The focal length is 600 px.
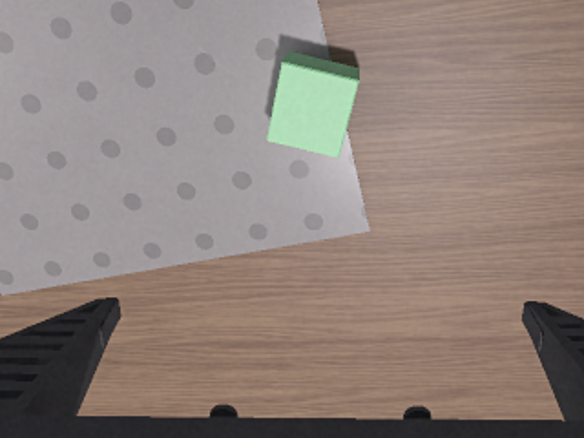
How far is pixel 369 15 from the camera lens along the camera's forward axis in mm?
316

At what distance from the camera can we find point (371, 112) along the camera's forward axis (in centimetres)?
34.0

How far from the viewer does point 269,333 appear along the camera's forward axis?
1.381 ft

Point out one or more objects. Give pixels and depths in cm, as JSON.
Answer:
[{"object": "block", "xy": [312, 104], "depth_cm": 31.2}]

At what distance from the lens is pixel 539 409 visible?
42.6cm

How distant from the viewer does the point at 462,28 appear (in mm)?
313

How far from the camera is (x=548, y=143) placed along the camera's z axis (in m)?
0.336

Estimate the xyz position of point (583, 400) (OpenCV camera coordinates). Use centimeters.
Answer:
(6.1, 3.8, 12.4)

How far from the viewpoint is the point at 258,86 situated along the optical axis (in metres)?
0.339

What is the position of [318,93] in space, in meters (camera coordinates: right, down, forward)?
(0.014, -0.065, 0.309)

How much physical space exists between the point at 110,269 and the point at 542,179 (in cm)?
28.3

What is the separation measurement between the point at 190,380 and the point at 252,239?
5.22 inches

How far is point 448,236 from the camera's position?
37.1 centimetres

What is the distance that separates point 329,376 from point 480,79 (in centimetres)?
23.3
